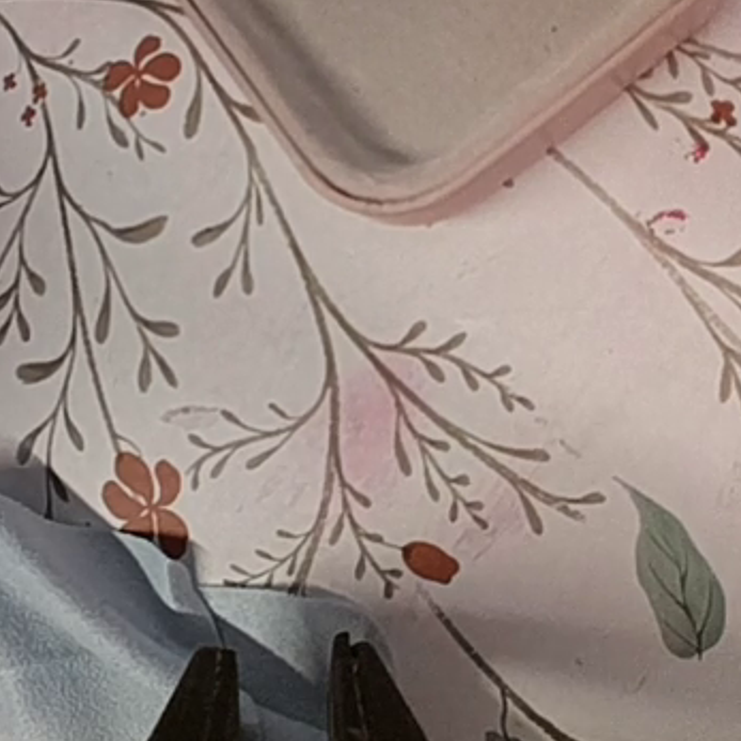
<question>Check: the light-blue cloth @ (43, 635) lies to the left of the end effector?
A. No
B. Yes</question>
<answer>B.</answer>
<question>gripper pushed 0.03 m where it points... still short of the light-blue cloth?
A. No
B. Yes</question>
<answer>A.</answer>
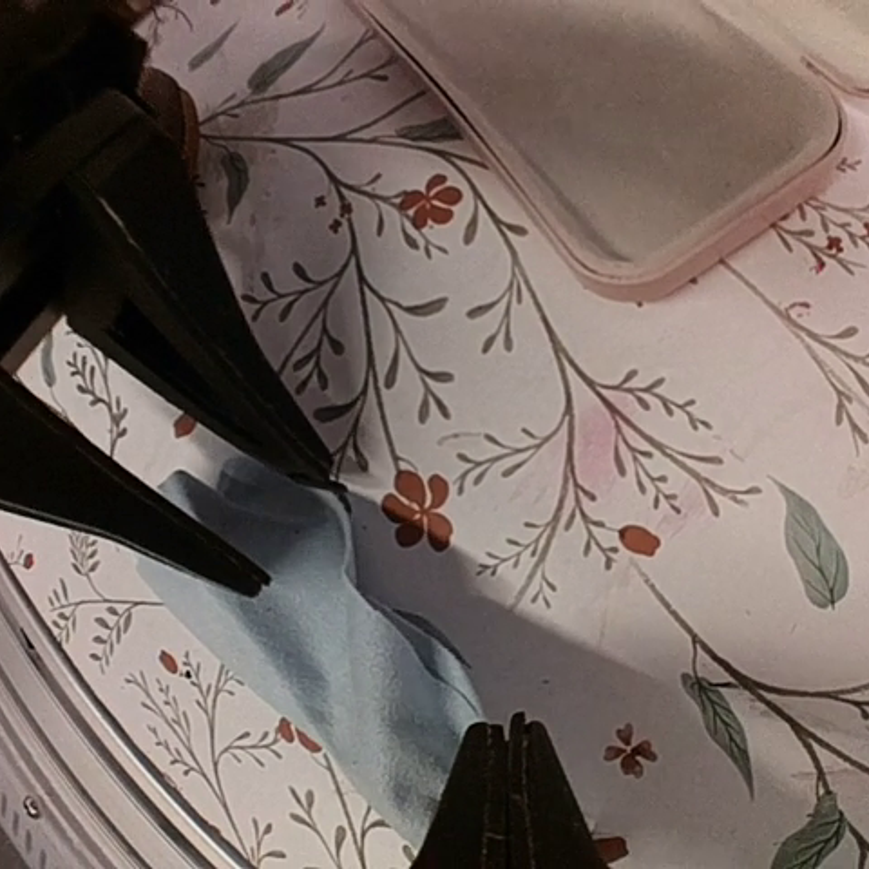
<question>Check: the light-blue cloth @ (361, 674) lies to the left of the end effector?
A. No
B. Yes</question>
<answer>B.</answer>
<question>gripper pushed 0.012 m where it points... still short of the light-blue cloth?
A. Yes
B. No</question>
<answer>A.</answer>
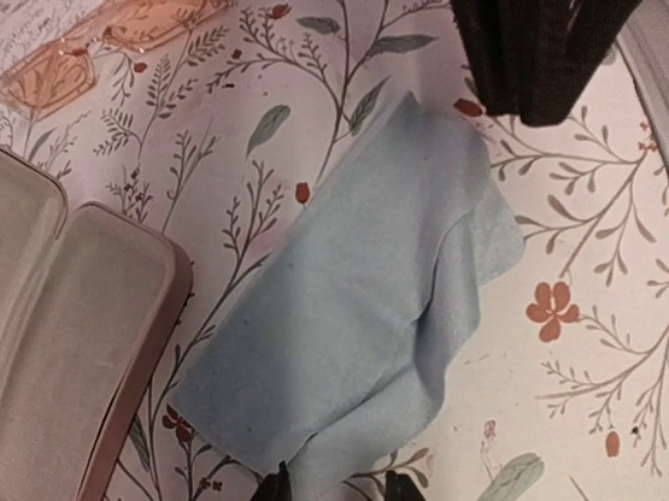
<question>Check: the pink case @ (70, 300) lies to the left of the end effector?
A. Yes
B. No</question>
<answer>A.</answer>
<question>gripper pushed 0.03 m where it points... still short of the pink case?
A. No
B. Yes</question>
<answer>B.</answer>
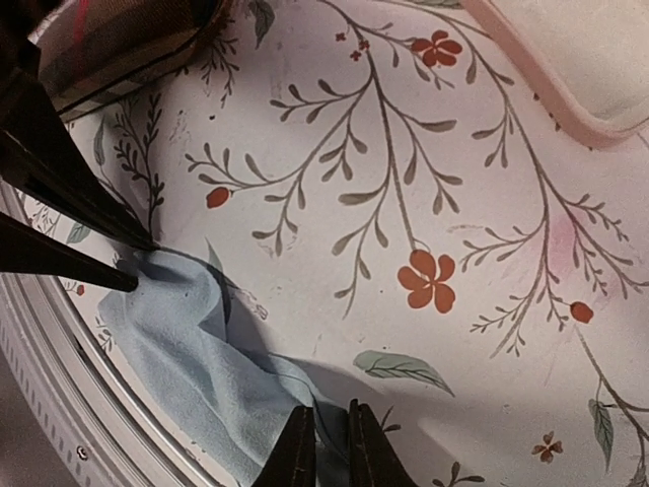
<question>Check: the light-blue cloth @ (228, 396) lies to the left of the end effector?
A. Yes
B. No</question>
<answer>A.</answer>
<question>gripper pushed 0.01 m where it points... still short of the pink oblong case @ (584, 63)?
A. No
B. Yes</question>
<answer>B.</answer>
